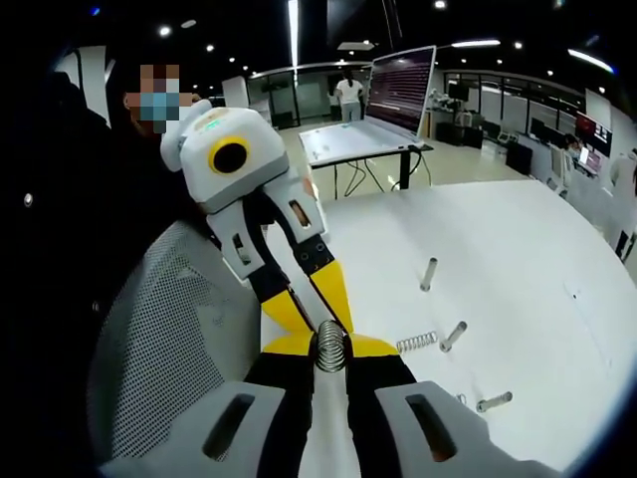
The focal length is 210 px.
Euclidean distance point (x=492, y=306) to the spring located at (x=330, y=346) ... 29.0 cm
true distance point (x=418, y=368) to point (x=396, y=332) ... 6.0 cm
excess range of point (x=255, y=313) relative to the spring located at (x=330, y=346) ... 19.5 cm
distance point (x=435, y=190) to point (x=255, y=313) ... 54.5 cm
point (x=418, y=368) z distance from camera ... 20.4 cm
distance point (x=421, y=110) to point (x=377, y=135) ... 14.3 cm
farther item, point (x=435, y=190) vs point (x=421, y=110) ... point (x=435, y=190)
